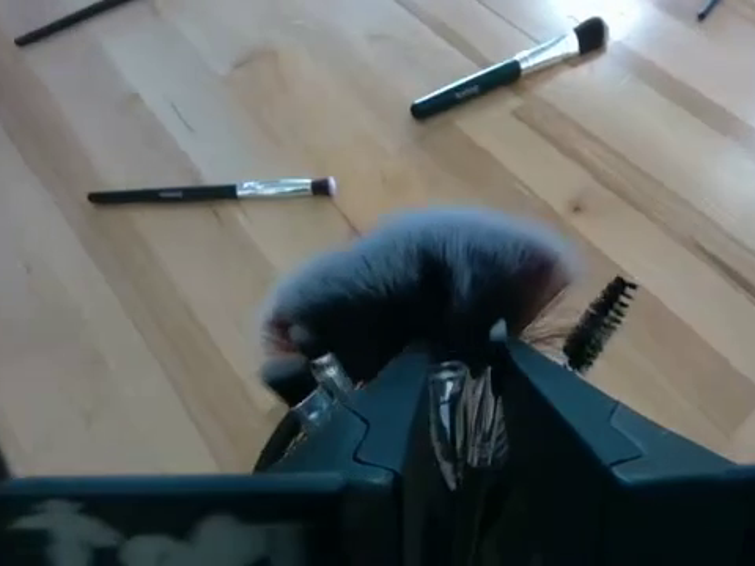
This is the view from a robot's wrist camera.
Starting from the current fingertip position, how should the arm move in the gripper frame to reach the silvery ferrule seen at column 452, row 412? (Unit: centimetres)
left 0.5 cm, then down 0.5 cm, then back 0.9 cm
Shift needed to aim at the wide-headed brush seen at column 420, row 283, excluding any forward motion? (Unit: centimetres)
left 1.1 cm, then up 1.5 cm
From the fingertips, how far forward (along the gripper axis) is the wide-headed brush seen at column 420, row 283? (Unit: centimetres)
1.0 cm
